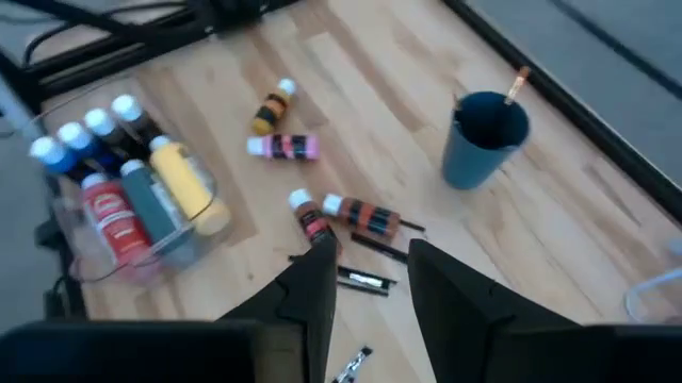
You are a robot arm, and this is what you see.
The dark cup at (488, 128) lies ahead of the gripper tips, along the gripper axis, by 33.9 cm.
Measured left/right from the fingertips, the dark cup at (488, 128) sits 17.4 cm right.
